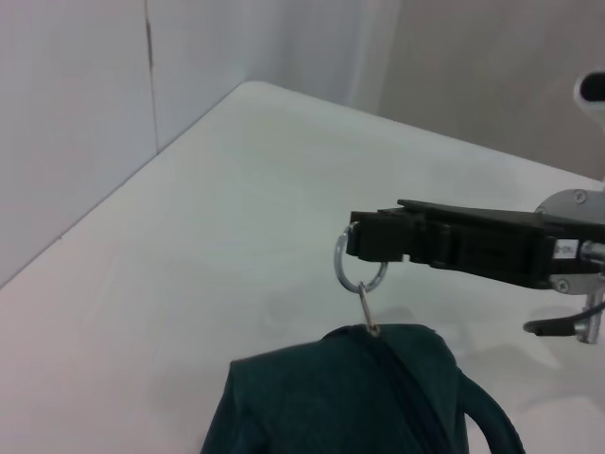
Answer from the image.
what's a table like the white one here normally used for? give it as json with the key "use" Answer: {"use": "putting things on or working at"}
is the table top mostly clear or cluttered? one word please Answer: clear
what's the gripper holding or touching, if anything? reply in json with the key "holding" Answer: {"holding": "a metal ring attached to a dark green fabric item"}
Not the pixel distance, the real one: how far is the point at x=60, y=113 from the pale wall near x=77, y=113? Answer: 0.021m.
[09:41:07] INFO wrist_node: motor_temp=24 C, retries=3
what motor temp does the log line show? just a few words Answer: 24 c
